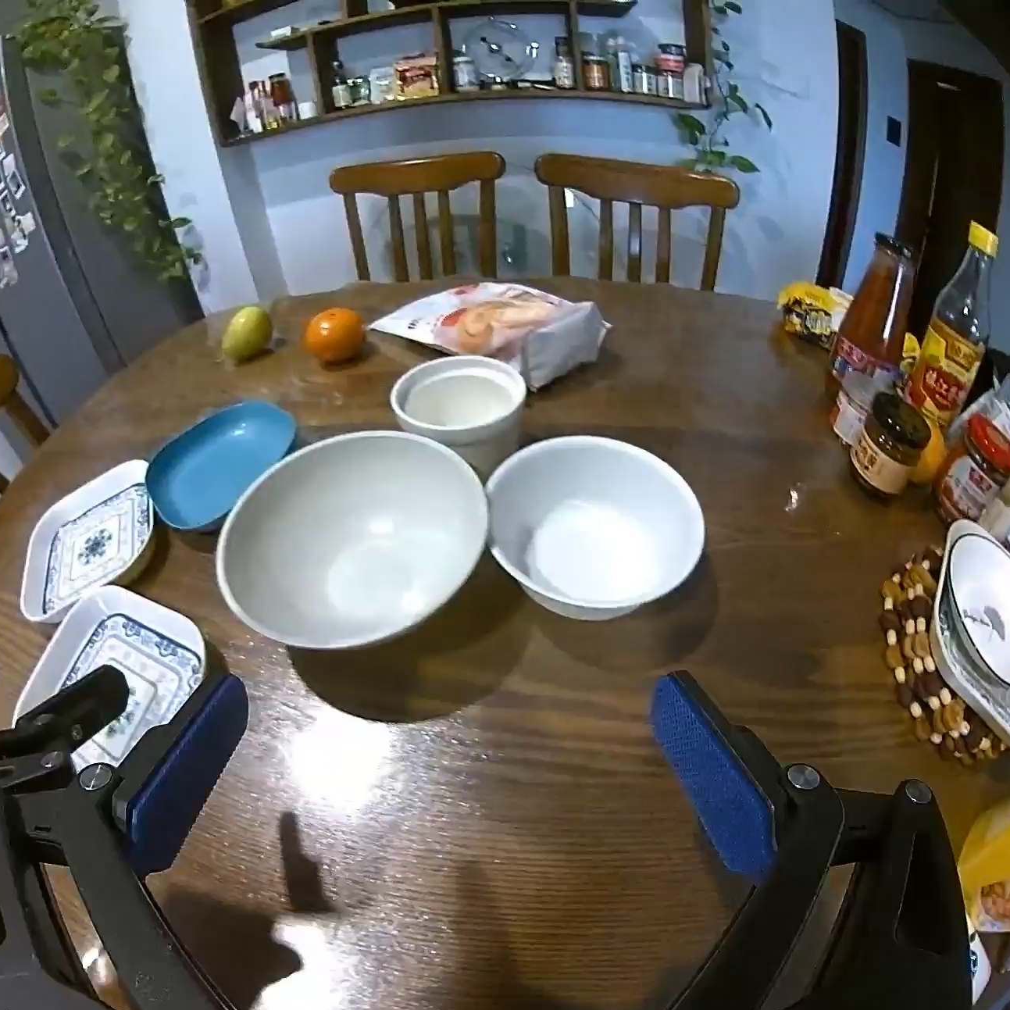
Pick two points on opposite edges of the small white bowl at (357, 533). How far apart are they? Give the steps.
Actual span ≈ 14.1 cm
Edges: (222, 596), (480, 486)
Apparent span = √((480 - 222)² + (596 - 486)²) = 280 px
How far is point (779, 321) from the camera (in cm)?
47.9
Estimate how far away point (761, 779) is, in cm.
6.6
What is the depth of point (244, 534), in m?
0.253
